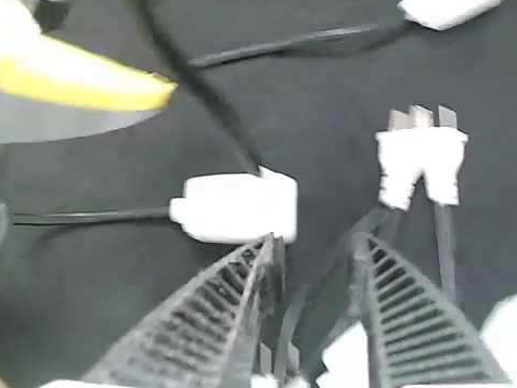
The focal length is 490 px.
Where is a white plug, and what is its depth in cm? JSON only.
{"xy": [421, 153], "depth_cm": 25.1}
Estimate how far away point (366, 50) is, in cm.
27.4
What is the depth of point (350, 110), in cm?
26.3
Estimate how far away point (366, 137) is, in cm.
25.9
